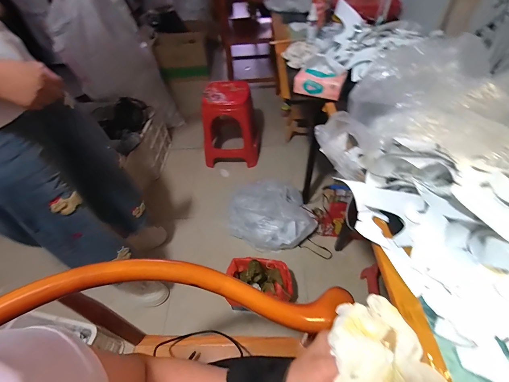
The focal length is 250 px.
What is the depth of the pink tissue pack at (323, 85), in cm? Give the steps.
Edge pixels: (293, 82), (343, 85)
Physical span ~ 14.4 cm
Span in the image = sqrt((343 - 293)**2 + (85 - 82)**2) = 50 px
Depth = focal length * physical span / span in the image = 250 * 14.4 / 50 = 72.0 cm
